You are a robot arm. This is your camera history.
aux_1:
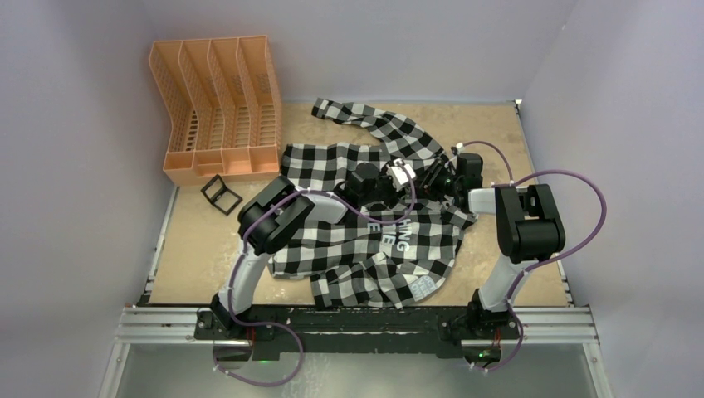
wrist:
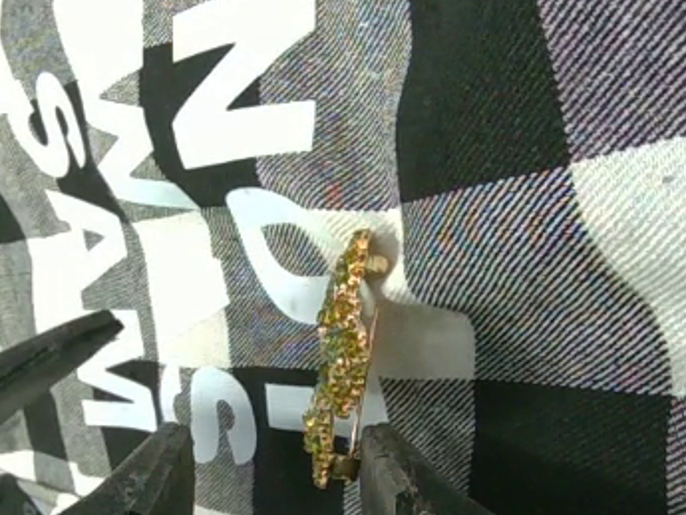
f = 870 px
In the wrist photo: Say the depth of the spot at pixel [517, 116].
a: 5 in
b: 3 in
a
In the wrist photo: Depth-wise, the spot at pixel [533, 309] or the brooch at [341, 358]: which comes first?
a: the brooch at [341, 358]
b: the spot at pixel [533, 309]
b
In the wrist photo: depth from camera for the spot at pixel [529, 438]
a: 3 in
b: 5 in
b
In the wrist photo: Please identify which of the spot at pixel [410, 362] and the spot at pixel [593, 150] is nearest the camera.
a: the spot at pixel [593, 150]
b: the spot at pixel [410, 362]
a
